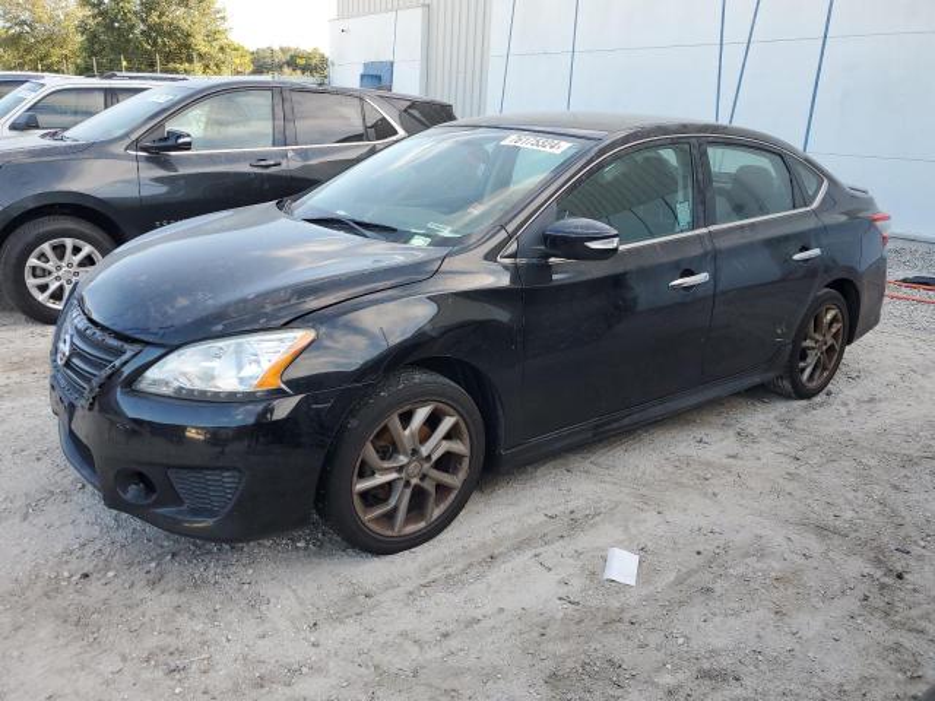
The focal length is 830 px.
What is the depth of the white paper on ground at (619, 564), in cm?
320.6
